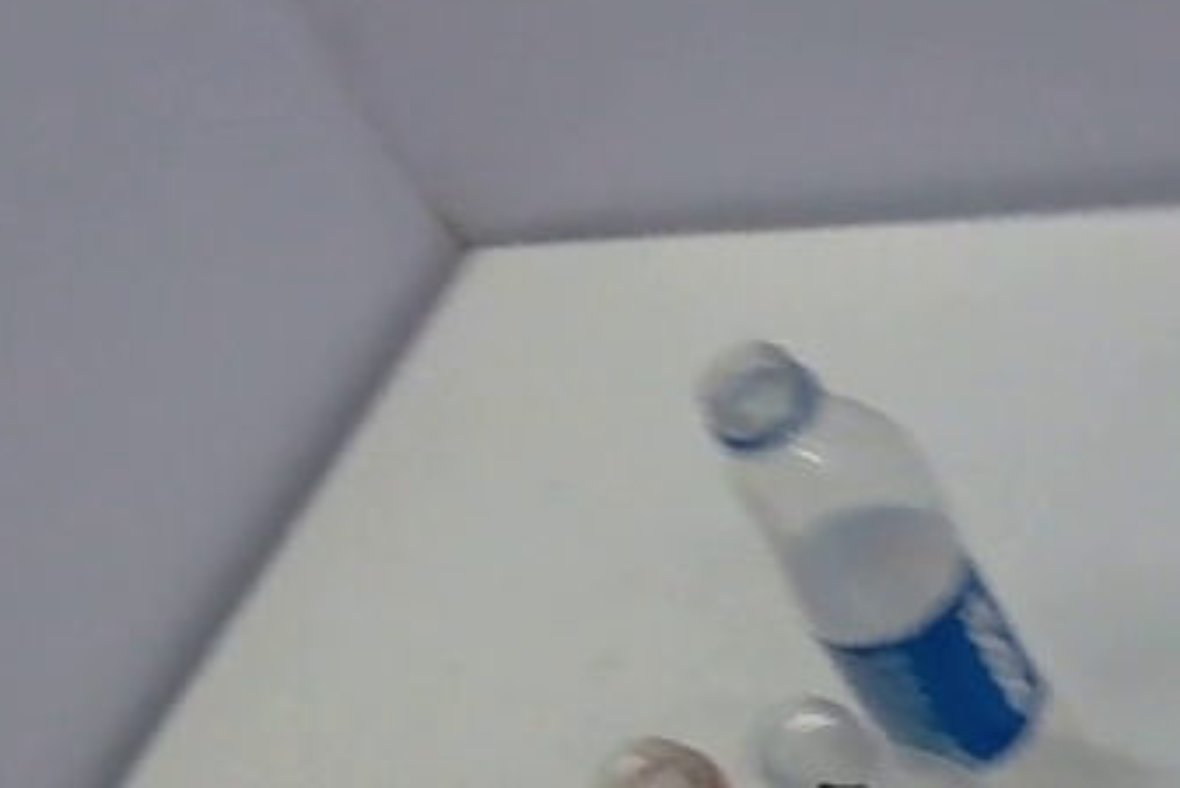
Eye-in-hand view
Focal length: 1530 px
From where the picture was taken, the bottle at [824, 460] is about 17 in away.
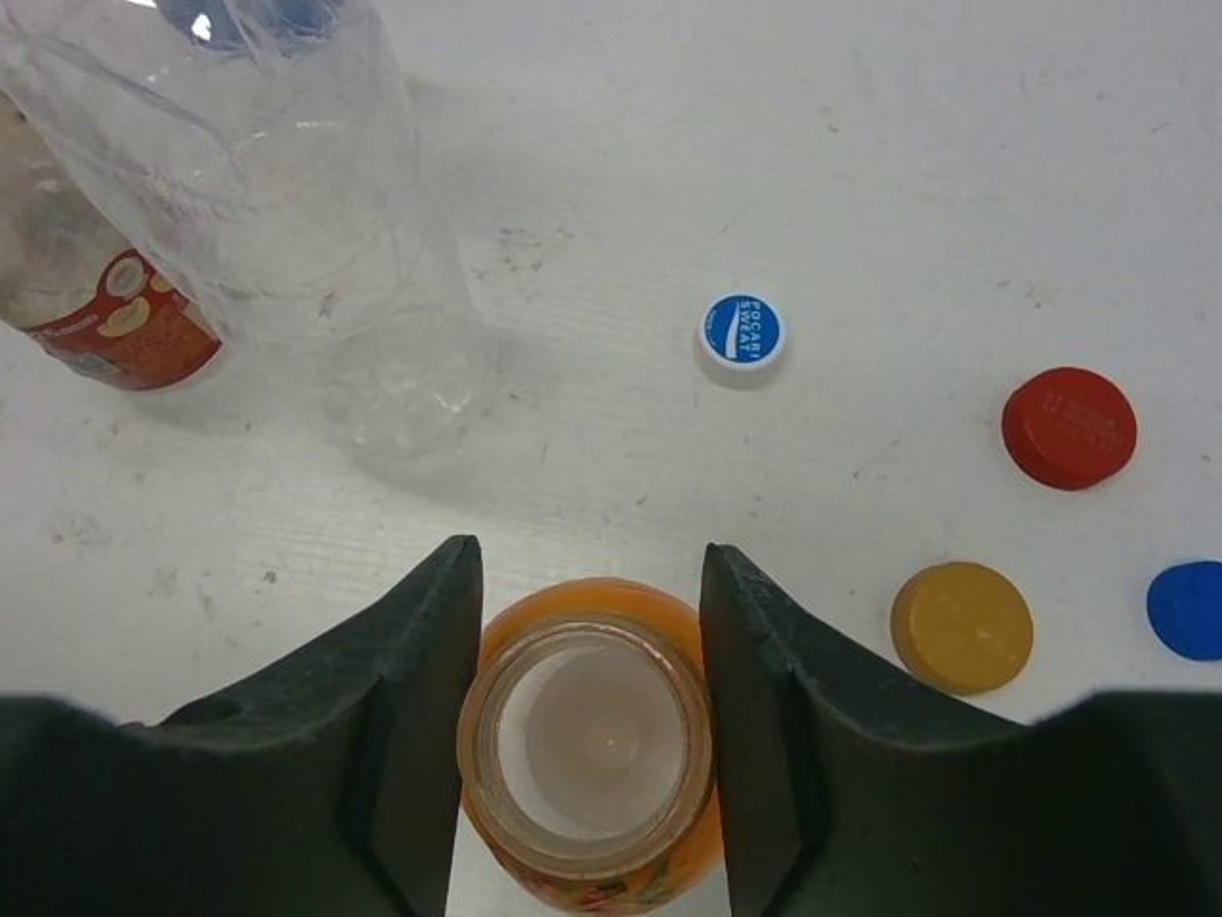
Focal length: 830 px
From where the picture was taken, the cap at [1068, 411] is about 11 in away.
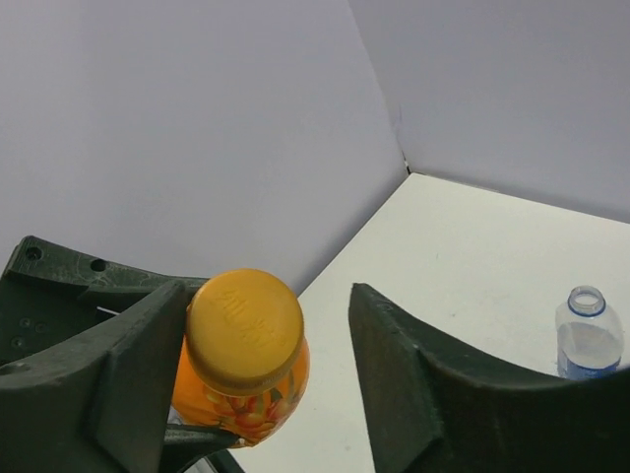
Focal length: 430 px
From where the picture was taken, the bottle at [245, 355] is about 5 in away.
